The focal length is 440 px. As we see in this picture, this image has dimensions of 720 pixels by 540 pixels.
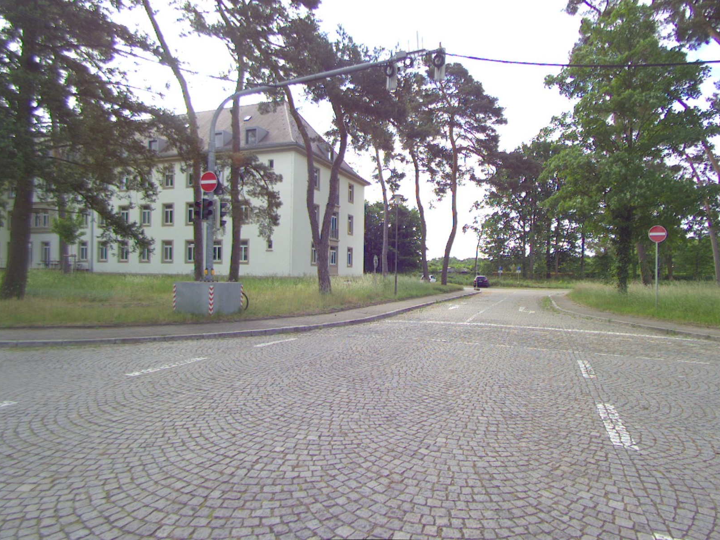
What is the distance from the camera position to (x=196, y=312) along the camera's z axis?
1264 cm

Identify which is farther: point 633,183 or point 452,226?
point 452,226

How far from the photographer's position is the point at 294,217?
39.4 meters

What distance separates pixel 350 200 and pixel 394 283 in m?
28.3

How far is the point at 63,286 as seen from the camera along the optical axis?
56.1 feet

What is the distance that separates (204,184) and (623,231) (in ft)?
63.1

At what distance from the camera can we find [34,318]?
36.0 feet

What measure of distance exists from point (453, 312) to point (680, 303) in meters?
7.74

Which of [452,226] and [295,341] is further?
[452,226]

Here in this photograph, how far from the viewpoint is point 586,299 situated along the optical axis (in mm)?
21590

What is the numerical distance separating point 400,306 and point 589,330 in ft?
25.6

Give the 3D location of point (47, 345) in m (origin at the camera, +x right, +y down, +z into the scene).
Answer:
(-6.07, 1.41, 8.81)

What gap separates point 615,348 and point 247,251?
35.2m

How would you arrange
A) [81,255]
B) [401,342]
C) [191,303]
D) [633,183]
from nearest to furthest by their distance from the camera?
1. [401,342]
2. [191,303]
3. [633,183]
4. [81,255]

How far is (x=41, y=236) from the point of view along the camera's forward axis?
51044 millimetres

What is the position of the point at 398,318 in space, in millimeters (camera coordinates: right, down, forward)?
(1253, 1524, 14396)

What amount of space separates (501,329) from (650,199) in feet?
46.0

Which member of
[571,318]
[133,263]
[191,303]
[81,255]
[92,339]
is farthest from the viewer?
[81,255]

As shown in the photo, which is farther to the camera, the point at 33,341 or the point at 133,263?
the point at 133,263

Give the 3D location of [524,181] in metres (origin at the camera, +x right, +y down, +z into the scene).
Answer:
(14.11, -7.29, 37.70)

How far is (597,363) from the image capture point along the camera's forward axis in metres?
7.39

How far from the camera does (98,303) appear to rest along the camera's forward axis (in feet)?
47.5

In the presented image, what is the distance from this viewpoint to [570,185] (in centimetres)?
2238
